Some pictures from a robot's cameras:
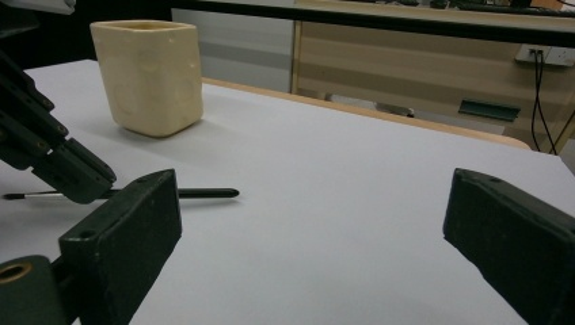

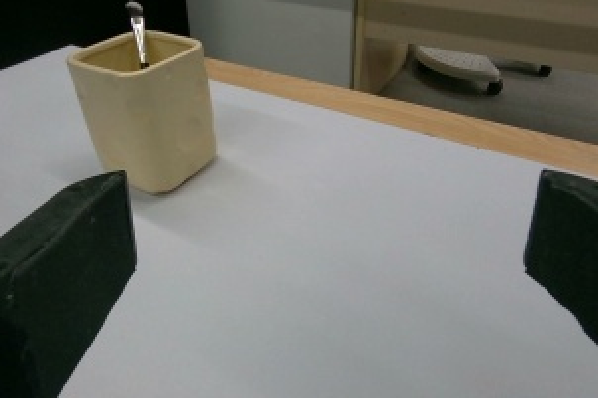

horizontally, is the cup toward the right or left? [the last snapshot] Left
